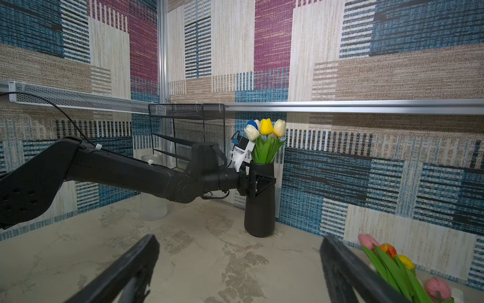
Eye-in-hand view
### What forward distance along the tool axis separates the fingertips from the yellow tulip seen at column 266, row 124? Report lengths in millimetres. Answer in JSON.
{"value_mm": 398}

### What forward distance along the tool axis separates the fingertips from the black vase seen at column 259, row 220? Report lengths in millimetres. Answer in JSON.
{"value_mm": 304}

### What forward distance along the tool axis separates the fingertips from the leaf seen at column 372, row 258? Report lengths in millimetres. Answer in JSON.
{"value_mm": 172}

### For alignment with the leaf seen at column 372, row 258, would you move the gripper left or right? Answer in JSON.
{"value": "right"}

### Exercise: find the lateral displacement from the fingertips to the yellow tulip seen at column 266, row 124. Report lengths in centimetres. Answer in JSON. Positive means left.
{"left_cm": -8.1}

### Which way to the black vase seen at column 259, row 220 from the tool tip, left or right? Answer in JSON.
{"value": "right"}

